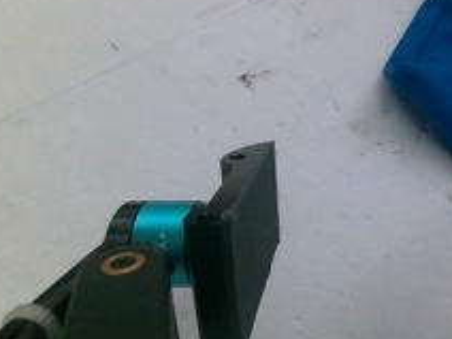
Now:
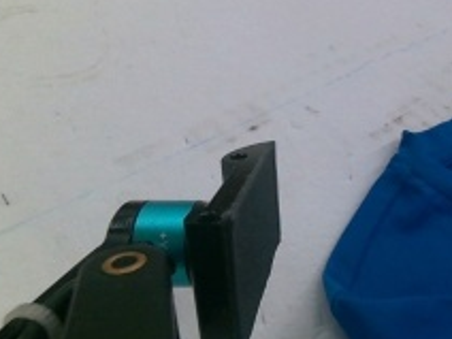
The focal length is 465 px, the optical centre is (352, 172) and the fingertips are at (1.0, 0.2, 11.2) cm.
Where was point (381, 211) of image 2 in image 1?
[429, 27]
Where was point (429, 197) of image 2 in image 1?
out of view
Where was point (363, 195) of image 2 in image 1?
[411, 22]
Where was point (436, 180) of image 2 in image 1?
out of view
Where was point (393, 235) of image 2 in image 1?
[443, 45]
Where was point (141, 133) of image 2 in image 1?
out of view
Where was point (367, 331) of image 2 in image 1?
[434, 93]
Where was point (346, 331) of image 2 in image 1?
[412, 103]
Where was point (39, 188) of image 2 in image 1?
[138, 38]
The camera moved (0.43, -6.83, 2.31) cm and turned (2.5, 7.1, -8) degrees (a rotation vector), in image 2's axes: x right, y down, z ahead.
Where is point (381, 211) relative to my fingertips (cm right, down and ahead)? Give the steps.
Match in image 1: (429, 27)
Lens distortion: small
Corrected for the turn = (429, 27) rotated by (-2.5, -7.1, 8) degrees = (388, 59)
Parallax in y = 59 - 211 = -152 px
Pixels from centre = 59 - 172 = -113 px
Depth = (focal length * move down - pixels from centre * move ahead) / parallax = (465 * (-6.83) - (-113) * 2.31) / (-152) = (-3175.95 - (-261.03)) / (-152) = -2914.92 / (-152) = 19.2 cm
Right of the camera = (x - centre x) * depth / focal length = (381 - 352) * 19.2 / 465 = 1.2 cm
Down from the camera = (y - centre y) * depth / focal length = (211 - 172) * 19.2 / 465 = 1.6 cm
From the fingertips = (right, down, depth) - fingertips = (1.2, 1.6, 19.2) - (1.0, 0.2, 11.2) = (0.2, 1.4, 8.0) cm
If I closed now, would that point be between the fingertips? no
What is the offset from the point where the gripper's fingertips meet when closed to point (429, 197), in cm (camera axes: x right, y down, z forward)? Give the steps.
Match in image 1: out of view, so can't triangulate
Estimated depth ~ 20.2 cm
Right of the camera = (x - centre x) * depth / focal length = (429 - 352) * 20.2 / 465 = 3.3 cm
Down from the camera = (y - centre y) * depth / focal length = (197 - 172) * 20.2 / 465 = 1.1 cm
From the fingertips = (right, down, depth) - fingertips = (3.3, 1.1, 20.2) - (1.0, 0.2, 11.2) = (2.3, 0.9, 9.0) cm
If I closed now, would that point be between the fingertips? no
